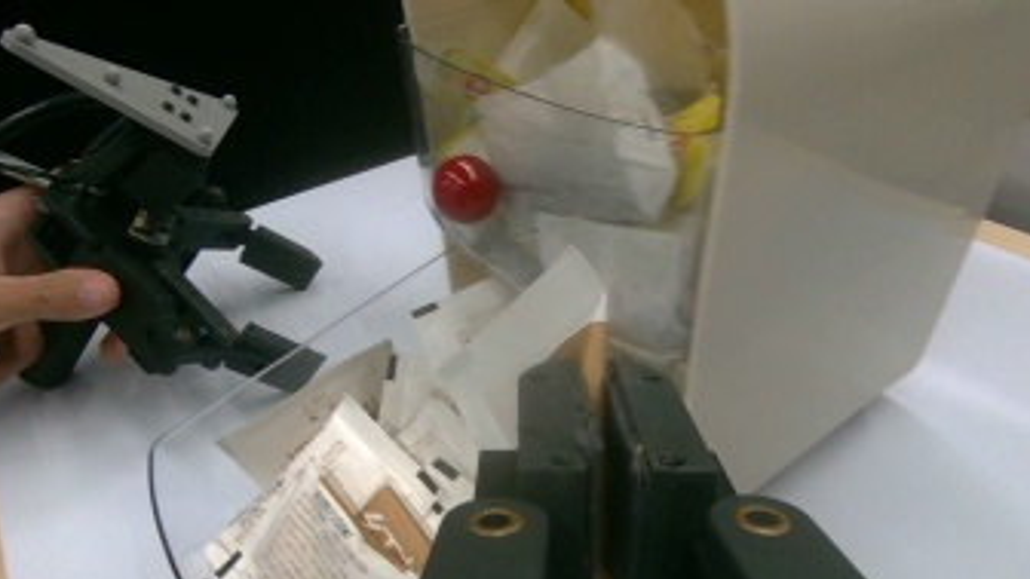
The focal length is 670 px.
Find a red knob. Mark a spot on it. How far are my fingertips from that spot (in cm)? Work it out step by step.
Where the fingertips would meet: at (578, 418), depth ~ 11.2 cm
Red knob: at (467, 188), depth ~ 16.5 cm
Forward = object depth - fingertip depth = 16.5 - 11.2 = 5.3 cm
Right of the fingertips ~ -2.3 cm
Down from the fingertips ~ -5.3 cm
Straight-line distance = sqrt(forward**2 + right**2 + down**2) = sqrt(5.3**2 + (-2.3)**2 + (-5.3)**2) = 7.8 cm
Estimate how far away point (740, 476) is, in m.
0.22
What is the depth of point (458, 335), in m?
0.24
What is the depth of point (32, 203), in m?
0.28
